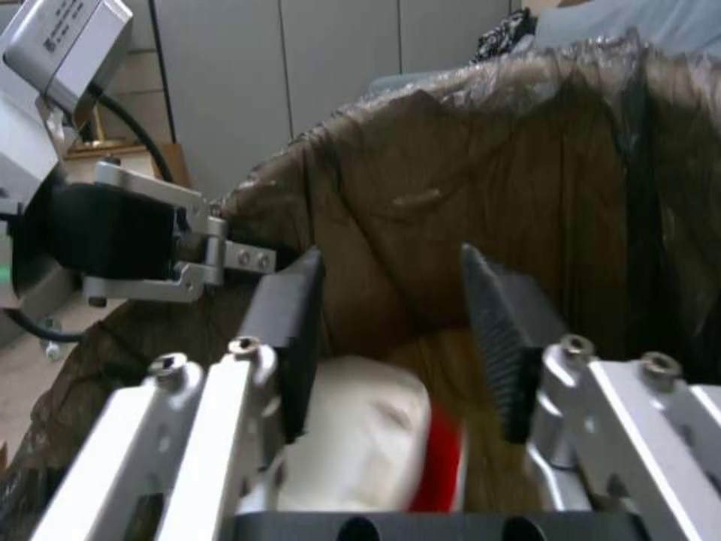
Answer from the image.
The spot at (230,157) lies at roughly 1.81 metres from the camera.
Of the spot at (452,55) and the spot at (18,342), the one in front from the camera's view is the spot at (18,342).
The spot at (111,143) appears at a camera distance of 1.54 metres.
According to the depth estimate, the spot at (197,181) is 1.81 metres from the camera.
